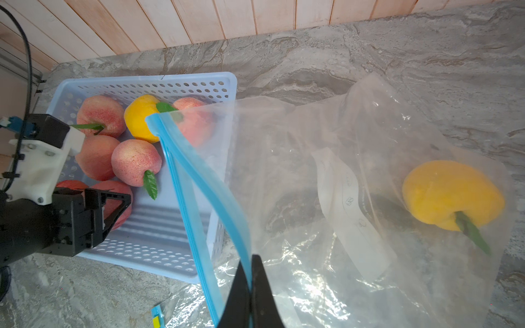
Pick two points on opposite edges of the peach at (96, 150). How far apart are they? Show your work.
Physical size ≈ 7.0 cm
Edges: (93, 178), (99, 135)
Size in the image = √((99 − 93)² + (178 − 135)²) = 43 px
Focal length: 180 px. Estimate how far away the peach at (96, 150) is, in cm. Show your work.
Distance = focal length × physical size ÷ size in the image = 180 × 7.0 ÷ 43 = 29.3 cm
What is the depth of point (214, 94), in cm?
32.0
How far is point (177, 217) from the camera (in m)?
0.315
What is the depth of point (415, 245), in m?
0.237
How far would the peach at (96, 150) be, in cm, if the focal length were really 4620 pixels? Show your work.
Distance = focal length × physical size ÷ size in the image = 4620 × 7.0 ÷ 43 = 752.1 cm
